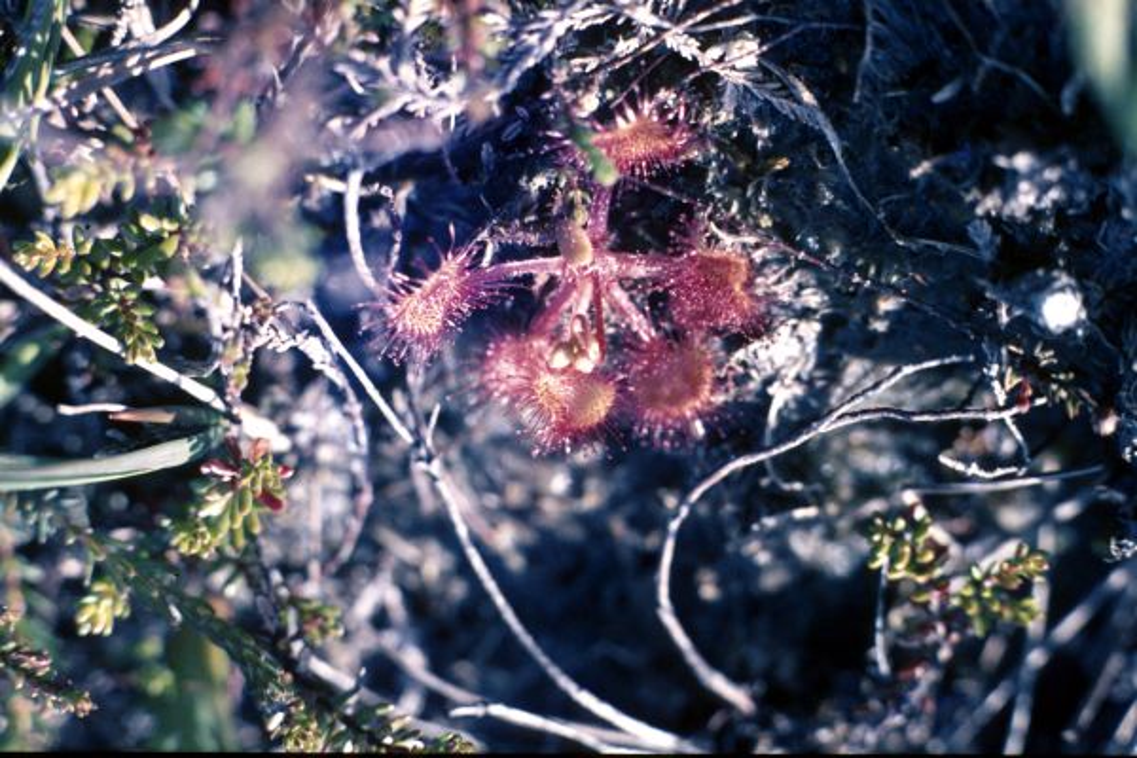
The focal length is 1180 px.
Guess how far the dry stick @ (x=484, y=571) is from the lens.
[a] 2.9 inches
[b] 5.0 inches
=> [b]
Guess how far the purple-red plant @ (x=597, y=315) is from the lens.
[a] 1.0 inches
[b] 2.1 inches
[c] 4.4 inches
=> [c]
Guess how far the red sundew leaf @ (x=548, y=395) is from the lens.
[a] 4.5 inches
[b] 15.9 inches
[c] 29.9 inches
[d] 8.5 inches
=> [a]
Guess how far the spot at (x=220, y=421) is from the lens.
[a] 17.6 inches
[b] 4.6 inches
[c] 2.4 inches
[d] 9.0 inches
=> [b]
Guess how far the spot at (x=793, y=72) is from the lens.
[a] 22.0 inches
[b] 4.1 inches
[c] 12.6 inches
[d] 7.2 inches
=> [b]
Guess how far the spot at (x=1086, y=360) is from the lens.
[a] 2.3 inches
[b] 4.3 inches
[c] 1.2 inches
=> [b]
